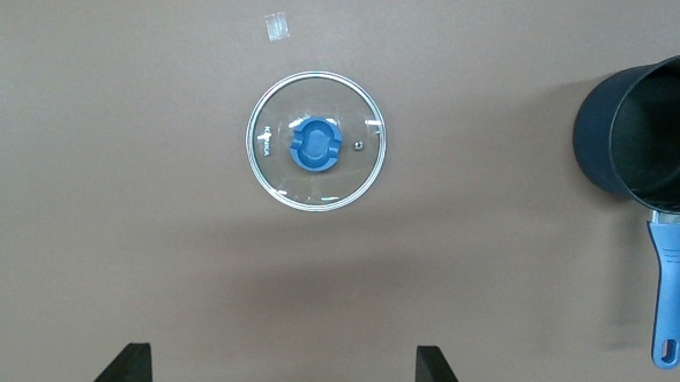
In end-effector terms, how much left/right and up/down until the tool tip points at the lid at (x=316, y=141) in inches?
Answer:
right 0.5 inches, up 3.2 inches
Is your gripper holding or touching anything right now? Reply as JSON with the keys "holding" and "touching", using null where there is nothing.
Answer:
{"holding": null, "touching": null}
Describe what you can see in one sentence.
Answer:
A round glass lid with a blue knob lies on a plain greyish-beige surface, with a dark blue pot with a lighter blue handle partly in view at the right and two dark gripper tips at the bottom edge.
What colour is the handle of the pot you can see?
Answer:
The pot's handle is blue.
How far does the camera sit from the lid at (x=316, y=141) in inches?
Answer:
20.1 inches
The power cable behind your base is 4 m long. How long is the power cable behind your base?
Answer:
4 m long
